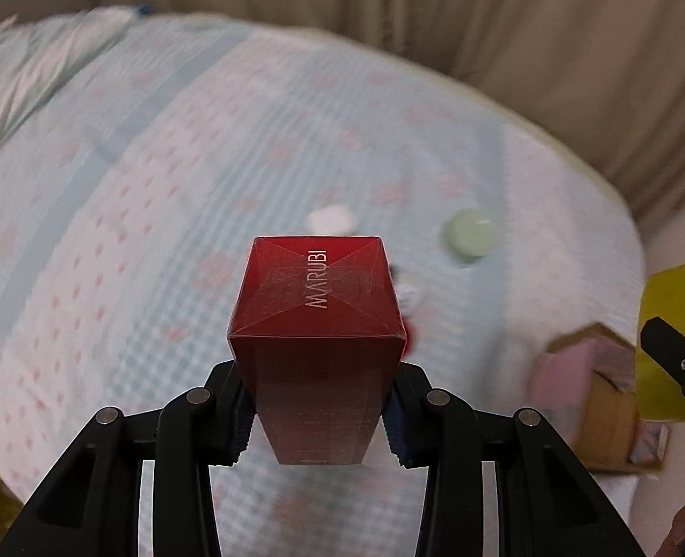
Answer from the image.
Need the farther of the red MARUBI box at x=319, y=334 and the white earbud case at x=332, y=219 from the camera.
The white earbud case.
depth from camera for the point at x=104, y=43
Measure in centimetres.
Roughly 42.3cm.
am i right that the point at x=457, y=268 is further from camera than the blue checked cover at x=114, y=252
Yes.
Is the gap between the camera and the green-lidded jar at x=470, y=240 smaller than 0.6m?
Yes.
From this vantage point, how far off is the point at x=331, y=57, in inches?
Roughly 20.4in.
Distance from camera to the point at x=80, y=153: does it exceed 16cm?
Yes.
